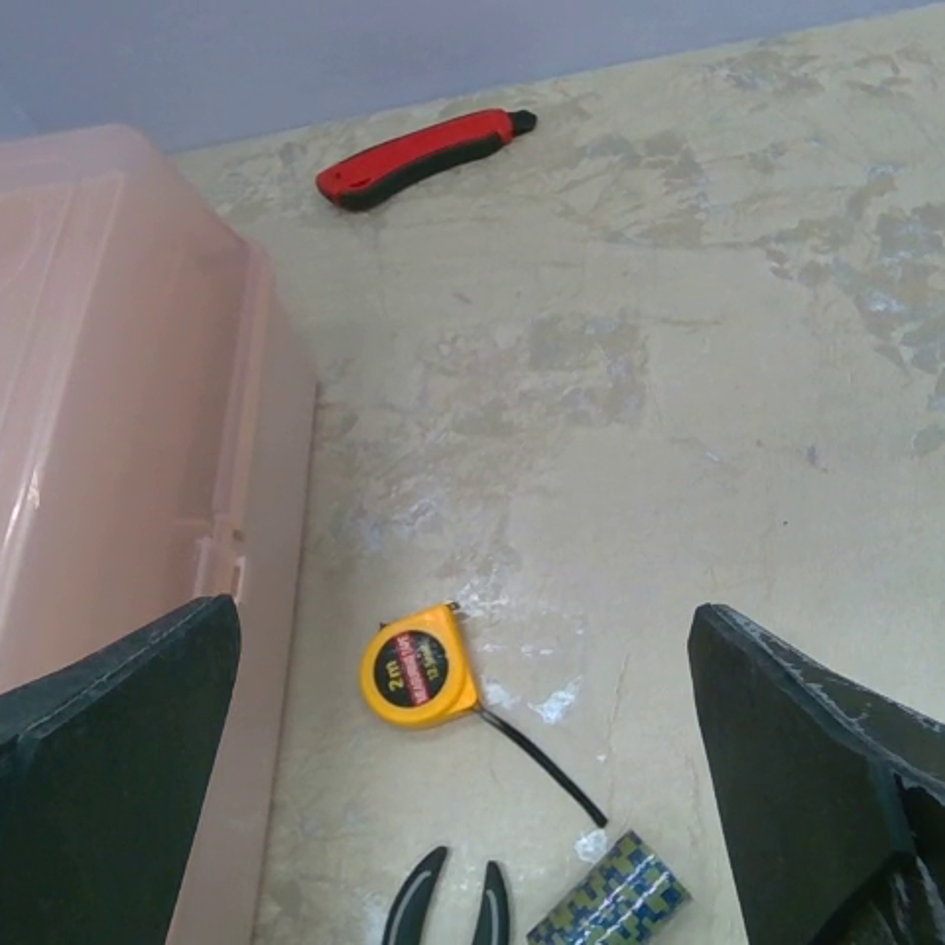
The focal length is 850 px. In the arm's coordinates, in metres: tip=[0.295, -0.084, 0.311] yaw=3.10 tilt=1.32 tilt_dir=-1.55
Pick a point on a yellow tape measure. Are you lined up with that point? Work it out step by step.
Yellow tape measure: pixel (418, 668)
Spot straight below the gripper: (613, 807)
Offset right in the image ≈ -0.094 m
Offset up in the image ≈ 0.066 m
Image right, in the arm's axes = (cos(yaw), sin(yaw)) = (cos(3.10), sin(3.10)) = (-0.999, 0.042)
Image up, in the arm's axes = (-sin(yaw), cos(yaw)) = (-0.042, -0.999)
Move = offset right · image right + offset up · image up = -0.094 · (-0.999, 0.042) + 0.066 · (-0.042, -0.999) = (0.091, -0.070) m
Target = tip + move = (0.295, -0.084) + (0.091, -0.070) = (0.386, -0.154) m
Distance to move = √(0.091² + (-0.070)²) = 0.115 m
Lined up (within 0.02 m)? 0.115 ≥ 0.02, so no
